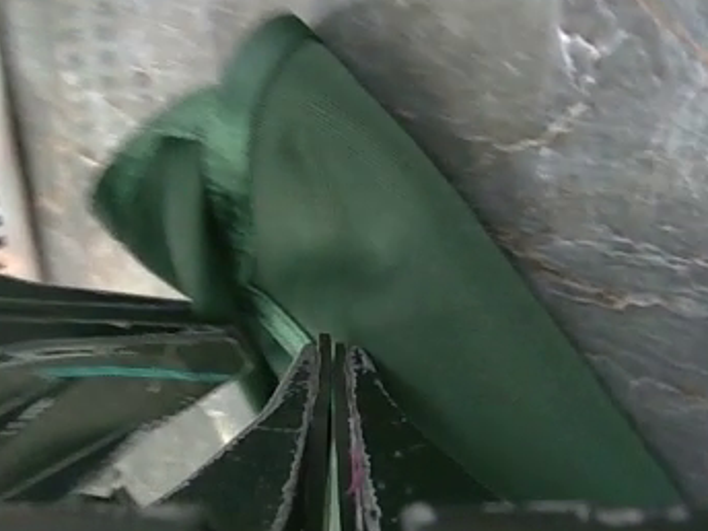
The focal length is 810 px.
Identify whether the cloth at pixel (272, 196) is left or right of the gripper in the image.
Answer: Left
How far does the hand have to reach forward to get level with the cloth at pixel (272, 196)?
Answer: 0.025 m
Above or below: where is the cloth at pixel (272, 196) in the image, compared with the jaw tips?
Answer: Above
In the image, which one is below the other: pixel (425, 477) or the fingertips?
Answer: Pixel (425, 477)
